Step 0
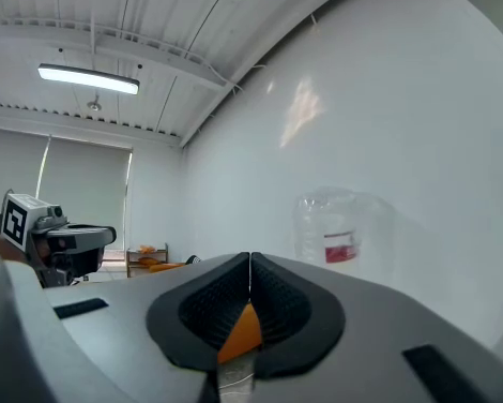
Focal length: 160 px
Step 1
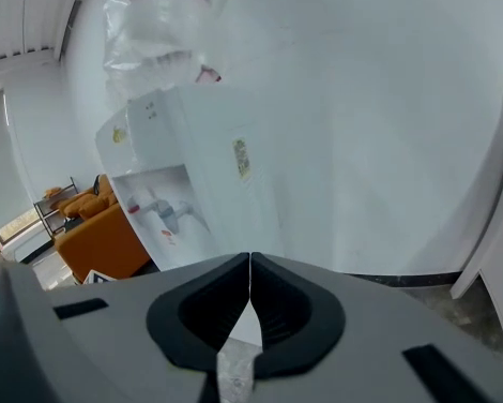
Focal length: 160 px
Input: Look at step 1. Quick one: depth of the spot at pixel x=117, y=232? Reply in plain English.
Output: Around 68.9 cm.
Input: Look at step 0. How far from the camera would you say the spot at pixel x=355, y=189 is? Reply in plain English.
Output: 67.8 cm or so.
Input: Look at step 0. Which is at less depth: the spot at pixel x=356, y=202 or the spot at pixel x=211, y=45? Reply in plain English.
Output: The spot at pixel x=356, y=202, I think.
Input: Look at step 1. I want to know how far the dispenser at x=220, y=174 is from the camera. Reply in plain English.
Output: It's roughly 21.7 cm from the lens.
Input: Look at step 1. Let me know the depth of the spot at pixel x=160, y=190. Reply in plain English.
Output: It's roughly 26.3 cm from the lens.
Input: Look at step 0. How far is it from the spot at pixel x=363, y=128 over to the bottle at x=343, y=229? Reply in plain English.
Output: Straight line: 51.3 cm.
